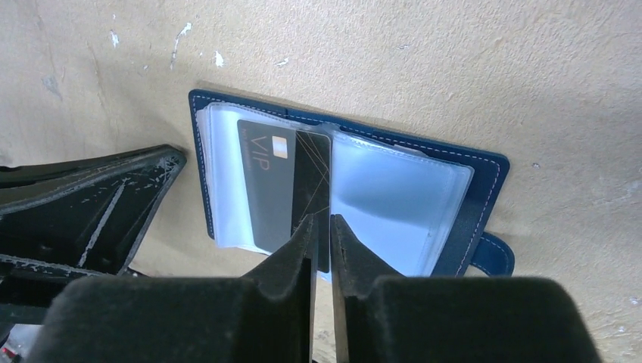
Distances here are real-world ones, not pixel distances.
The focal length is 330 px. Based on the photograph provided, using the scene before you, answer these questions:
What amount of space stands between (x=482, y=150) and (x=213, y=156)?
0.134 meters

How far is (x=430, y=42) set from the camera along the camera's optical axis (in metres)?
0.124

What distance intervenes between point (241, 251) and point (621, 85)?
0.221 m

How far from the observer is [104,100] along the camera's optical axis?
21.2 centimetres

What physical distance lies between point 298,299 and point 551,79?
116 mm

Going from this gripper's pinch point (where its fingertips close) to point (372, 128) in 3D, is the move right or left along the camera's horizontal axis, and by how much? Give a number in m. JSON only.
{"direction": "right", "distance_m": 0.022}

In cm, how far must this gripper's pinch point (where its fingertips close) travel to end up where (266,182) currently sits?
4.6

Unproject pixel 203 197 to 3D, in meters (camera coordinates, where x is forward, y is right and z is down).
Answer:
(0.222, -0.084, 0.007)

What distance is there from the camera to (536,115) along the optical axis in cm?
12.3

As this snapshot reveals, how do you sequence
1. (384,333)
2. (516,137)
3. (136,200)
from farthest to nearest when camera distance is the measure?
(136,200), (516,137), (384,333)

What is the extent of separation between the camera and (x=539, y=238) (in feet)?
0.481

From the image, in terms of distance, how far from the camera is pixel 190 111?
187 mm

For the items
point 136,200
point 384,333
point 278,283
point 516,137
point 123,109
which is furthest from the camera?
point 123,109

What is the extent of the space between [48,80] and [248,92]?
0.165 metres

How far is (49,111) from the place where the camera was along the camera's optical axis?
24.3 cm

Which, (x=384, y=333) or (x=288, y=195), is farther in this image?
(x=288, y=195)

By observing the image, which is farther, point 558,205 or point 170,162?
point 170,162

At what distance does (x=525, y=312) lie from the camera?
1.26 inches

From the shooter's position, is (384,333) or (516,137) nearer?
(384,333)

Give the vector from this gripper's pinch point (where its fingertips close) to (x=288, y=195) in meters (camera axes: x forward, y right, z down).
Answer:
(0.027, -0.019, -0.011)

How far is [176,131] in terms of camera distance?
0.201m

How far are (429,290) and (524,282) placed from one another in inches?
0.40

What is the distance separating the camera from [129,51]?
18.3cm

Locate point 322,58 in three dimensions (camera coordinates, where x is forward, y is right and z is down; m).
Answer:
(0.143, -0.002, -0.056)

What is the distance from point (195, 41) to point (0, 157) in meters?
0.292

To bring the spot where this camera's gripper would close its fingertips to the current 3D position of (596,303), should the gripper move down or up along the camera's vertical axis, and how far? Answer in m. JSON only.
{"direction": "down", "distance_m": 0.039}

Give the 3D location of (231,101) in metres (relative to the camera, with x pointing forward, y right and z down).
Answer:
(0.172, -0.050, -0.045)
